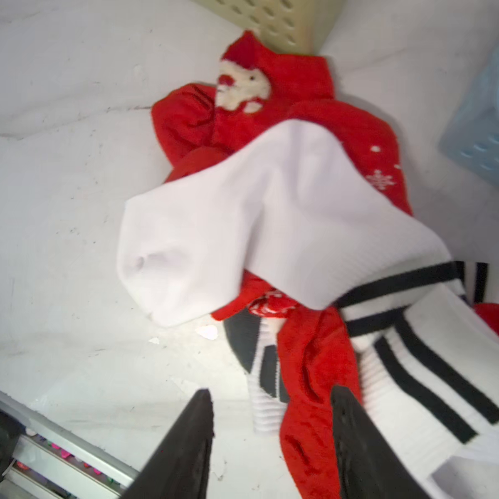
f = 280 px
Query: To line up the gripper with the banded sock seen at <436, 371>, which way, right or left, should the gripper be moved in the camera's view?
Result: Right
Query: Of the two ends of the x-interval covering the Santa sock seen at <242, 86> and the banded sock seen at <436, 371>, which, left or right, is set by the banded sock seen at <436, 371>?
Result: Right
